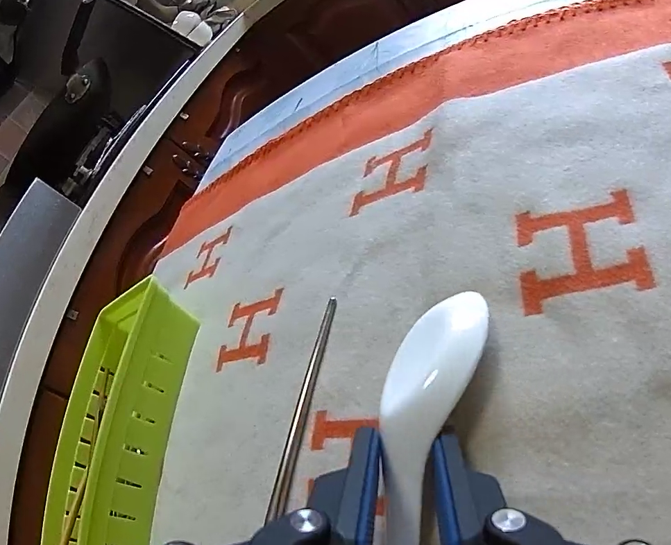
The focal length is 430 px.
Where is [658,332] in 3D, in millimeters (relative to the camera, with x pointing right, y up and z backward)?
(92, -15, -95)

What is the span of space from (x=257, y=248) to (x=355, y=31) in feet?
2.436

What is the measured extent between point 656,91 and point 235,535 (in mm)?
276

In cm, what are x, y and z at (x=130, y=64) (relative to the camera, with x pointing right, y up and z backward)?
(-48.5, 48.5, -81.0)

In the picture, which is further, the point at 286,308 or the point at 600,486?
the point at 286,308

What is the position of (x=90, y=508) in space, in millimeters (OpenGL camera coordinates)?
(-142, -121, -179)

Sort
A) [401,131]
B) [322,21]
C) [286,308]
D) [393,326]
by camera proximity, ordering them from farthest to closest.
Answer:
[322,21], [401,131], [286,308], [393,326]

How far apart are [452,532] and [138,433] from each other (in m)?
0.213

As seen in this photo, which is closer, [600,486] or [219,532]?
[600,486]

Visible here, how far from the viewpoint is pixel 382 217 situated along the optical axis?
0.207m

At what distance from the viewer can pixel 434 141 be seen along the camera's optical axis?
0.214 meters

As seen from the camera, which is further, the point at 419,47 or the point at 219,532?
the point at 419,47

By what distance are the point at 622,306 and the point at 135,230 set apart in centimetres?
57.9

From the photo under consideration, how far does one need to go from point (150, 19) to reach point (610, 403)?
986mm

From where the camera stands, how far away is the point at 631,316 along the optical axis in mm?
103

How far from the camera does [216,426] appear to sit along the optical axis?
0.208m

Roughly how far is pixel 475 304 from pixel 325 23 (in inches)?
34.74

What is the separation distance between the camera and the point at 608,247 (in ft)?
0.394

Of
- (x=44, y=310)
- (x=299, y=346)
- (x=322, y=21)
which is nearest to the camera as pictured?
(x=299, y=346)

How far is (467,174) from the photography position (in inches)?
7.27

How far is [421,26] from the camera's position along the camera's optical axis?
0.350 m

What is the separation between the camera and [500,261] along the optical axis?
0.483ft

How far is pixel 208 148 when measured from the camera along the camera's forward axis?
26.91 inches
